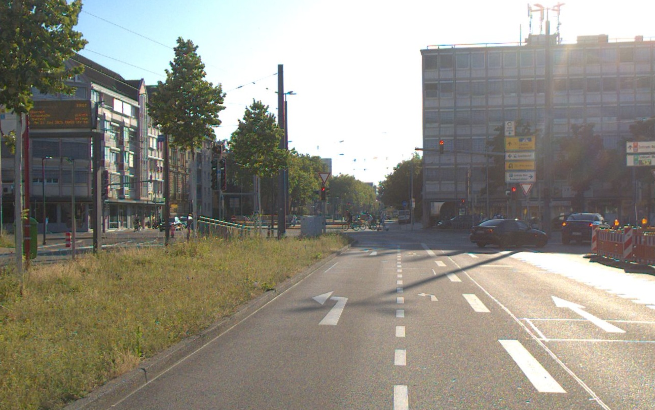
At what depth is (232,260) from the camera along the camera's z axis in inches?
838

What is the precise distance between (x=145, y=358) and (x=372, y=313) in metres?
5.45

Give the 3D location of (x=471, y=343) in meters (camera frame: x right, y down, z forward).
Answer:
(1.74, 1.60, 9.83)

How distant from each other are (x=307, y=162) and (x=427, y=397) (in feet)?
145

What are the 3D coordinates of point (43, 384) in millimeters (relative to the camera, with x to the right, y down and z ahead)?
(-2106, 1274, 6134)

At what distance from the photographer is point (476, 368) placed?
8.27 m

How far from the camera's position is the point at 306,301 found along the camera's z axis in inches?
569

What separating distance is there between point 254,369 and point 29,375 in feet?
7.11

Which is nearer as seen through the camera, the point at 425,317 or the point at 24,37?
the point at 24,37

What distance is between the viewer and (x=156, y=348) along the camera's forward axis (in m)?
8.45

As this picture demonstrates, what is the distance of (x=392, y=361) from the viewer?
8.64 metres

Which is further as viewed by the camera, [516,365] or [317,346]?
[317,346]

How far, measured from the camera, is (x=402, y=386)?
7317 mm

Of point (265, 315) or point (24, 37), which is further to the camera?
point (265, 315)

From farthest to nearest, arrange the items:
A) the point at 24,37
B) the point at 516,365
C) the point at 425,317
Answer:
the point at 425,317, the point at 24,37, the point at 516,365

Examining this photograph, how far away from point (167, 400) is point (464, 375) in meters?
2.84

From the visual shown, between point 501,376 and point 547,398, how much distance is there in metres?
1.02

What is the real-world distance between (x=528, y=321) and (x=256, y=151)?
20447mm

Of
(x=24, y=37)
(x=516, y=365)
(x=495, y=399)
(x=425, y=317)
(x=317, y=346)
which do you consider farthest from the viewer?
(x=425, y=317)

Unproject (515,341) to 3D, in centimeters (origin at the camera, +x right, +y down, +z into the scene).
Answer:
(233, 161, 1007)

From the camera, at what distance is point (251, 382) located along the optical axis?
7.49 m

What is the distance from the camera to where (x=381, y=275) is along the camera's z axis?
20.7 metres

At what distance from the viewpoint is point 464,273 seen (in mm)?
21284
